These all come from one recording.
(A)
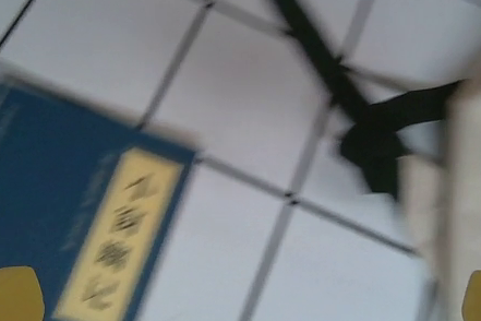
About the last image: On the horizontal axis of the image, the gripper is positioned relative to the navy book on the right.
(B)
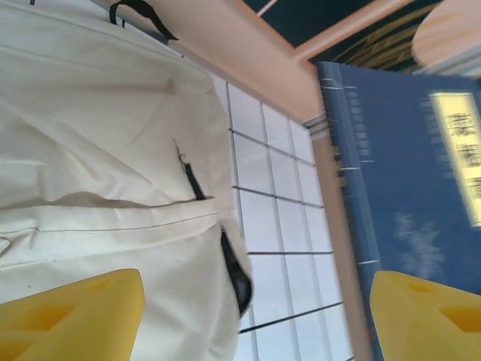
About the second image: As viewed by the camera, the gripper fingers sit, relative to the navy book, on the left.
